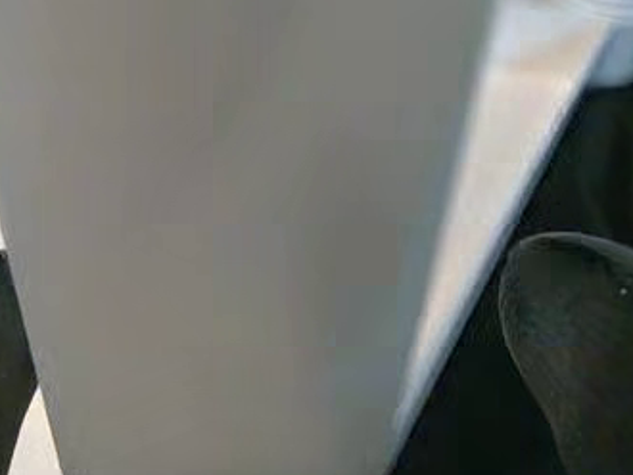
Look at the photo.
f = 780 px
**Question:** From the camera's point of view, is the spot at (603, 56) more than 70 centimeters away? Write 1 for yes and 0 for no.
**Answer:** 0

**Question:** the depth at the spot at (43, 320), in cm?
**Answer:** 6.0

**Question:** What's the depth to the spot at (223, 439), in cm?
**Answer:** 6.2

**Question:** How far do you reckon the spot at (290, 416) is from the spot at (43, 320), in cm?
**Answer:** 2.1

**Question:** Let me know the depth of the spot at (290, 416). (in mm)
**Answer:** 61

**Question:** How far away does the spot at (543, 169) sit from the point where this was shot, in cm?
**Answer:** 30.7

